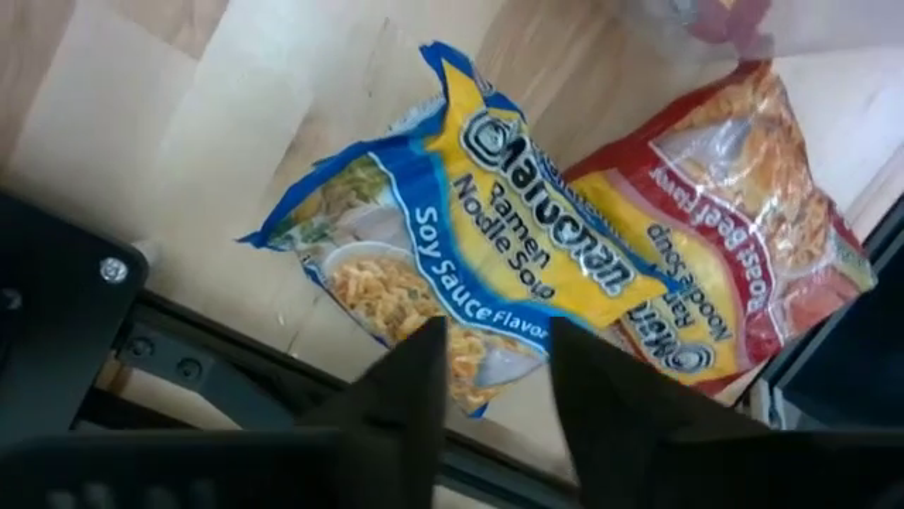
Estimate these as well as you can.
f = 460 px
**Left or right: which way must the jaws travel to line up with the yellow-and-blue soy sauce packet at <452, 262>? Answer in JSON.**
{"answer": "left"}

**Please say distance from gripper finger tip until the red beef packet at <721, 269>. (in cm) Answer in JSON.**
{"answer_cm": 10.2}

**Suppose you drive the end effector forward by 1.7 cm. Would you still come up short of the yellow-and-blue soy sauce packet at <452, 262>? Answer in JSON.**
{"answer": true}

